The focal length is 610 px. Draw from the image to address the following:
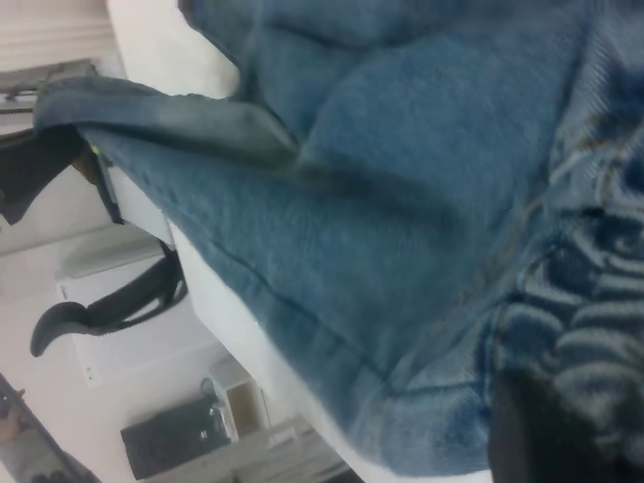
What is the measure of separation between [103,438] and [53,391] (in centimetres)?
47.3

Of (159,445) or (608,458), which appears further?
(159,445)

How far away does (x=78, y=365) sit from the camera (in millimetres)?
3012

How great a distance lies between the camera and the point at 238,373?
3366 millimetres

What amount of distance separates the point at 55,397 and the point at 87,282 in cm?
65.2

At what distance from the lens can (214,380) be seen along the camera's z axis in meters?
3.372

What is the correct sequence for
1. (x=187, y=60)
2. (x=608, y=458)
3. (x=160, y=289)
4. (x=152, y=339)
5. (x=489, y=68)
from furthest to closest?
(x=152, y=339)
(x=160, y=289)
(x=187, y=60)
(x=489, y=68)
(x=608, y=458)

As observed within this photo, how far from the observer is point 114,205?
8.523 feet

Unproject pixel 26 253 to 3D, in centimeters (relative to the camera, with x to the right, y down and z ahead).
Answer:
(-132.0, 2.8, 281.4)

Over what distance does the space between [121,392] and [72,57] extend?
100.81 inches

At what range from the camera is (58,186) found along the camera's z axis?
2805 millimetres

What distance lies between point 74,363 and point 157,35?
8.640 ft

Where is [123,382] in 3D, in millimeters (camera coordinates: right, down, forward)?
(-995, 701, 3173)

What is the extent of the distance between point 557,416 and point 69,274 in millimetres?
2997

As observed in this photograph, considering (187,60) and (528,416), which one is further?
(187,60)

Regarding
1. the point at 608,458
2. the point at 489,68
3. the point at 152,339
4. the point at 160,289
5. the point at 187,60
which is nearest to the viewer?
the point at 608,458

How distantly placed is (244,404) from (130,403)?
600mm

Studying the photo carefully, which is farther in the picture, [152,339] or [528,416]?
[152,339]

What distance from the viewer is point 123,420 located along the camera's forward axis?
10.896ft

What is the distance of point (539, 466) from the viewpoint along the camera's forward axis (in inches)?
3.52

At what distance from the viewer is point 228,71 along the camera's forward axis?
517 millimetres

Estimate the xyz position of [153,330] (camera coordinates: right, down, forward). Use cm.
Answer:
(-81.3, 41.8, 306.1)

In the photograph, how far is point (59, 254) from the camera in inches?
114.21
